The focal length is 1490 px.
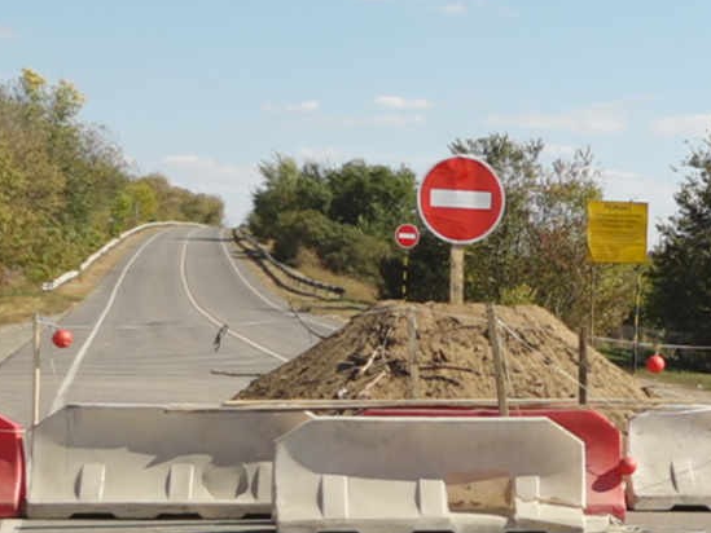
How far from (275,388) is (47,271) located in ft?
179

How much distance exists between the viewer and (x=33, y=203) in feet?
233

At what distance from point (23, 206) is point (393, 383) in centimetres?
5342

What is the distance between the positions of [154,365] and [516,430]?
18.7 meters

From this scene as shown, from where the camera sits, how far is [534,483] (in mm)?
10509

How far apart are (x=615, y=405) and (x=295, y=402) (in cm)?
295

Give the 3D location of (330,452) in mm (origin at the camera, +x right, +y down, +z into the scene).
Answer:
(-171, 1297, 10364)

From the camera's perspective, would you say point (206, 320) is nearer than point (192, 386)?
No

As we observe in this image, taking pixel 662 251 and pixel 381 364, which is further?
pixel 662 251

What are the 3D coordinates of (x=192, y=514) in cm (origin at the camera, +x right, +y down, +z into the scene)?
(-119, 182, 1096)

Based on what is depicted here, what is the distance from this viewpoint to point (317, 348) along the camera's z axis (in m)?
15.4

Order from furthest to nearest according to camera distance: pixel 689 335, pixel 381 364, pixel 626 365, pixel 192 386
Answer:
pixel 689 335 > pixel 626 365 > pixel 192 386 > pixel 381 364

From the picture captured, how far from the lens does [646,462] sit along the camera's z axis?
38.6 ft

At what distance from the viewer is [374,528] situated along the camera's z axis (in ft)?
33.4

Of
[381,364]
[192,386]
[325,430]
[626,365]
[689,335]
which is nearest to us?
[325,430]

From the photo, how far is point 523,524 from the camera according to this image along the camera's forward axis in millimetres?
10271

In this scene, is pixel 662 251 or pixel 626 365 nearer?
pixel 626 365

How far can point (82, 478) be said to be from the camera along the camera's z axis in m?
11.0

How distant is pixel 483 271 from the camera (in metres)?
33.7

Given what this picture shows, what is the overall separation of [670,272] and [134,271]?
40.6 m

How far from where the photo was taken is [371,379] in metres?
14.0

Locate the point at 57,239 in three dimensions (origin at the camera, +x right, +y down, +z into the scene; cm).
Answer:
(-1365, -119, 6984)

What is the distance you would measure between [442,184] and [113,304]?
1731 inches
